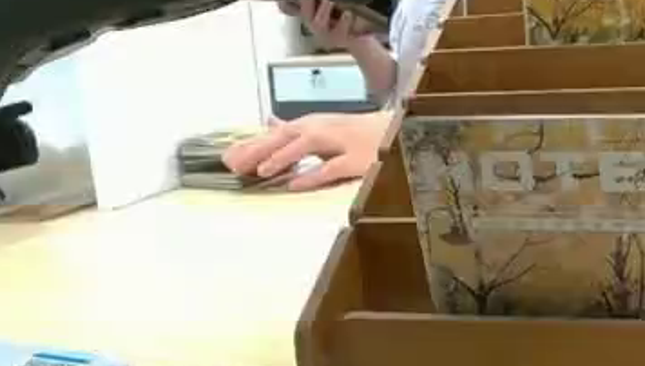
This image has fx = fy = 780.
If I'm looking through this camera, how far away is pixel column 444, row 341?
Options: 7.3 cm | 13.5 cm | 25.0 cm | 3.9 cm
13.5 cm
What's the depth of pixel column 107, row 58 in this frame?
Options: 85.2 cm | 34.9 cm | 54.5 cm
54.5 cm
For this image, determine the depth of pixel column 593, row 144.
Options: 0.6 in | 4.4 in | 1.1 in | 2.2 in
4.4 in
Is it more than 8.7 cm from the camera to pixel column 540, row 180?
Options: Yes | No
Yes
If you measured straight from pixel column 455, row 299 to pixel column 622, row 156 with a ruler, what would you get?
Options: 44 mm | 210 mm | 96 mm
44 mm
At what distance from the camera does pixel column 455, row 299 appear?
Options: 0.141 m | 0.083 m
0.141 m
